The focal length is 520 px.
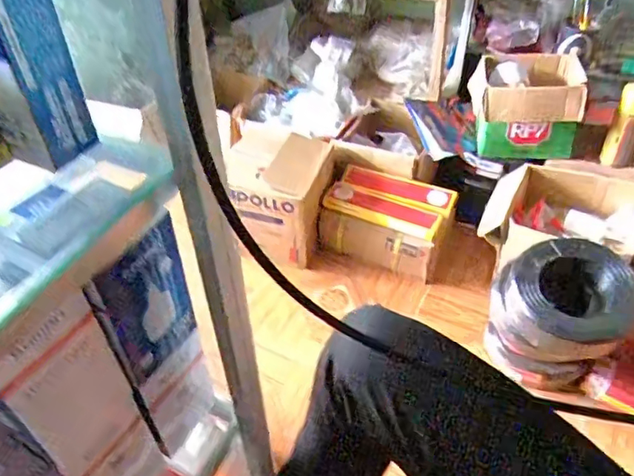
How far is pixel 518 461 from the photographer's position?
0.50m

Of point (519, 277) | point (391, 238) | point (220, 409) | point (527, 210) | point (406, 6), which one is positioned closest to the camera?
point (220, 409)

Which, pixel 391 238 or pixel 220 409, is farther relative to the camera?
pixel 391 238

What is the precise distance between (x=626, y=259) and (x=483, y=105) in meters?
0.50

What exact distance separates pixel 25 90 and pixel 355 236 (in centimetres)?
108.4

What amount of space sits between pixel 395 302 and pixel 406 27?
0.86 metres

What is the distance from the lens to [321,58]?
1.78 m

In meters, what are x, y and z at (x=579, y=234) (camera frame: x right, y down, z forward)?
(0.623, -0.008, 1.242)

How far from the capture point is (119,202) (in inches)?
17.47

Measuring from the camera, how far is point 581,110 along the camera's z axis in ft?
4.25

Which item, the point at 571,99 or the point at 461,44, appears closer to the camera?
the point at 571,99

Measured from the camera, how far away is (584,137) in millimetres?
1348

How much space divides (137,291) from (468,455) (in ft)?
1.14

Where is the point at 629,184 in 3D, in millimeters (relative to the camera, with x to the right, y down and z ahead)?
(745, -128, 1246)

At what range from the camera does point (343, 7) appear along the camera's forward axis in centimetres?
153.3

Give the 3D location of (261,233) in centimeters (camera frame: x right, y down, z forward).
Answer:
(-14.7, -1.3, 138.0)

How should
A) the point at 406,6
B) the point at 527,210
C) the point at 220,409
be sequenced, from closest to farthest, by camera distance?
the point at 220,409, the point at 527,210, the point at 406,6

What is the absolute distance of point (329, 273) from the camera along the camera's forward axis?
56.35 inches

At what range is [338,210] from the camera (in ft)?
4.44

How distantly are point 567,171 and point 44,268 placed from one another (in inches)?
46.37

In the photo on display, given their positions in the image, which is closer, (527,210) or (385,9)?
(527,210)

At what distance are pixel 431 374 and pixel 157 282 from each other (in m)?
0.29

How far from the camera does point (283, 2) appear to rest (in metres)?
1.64
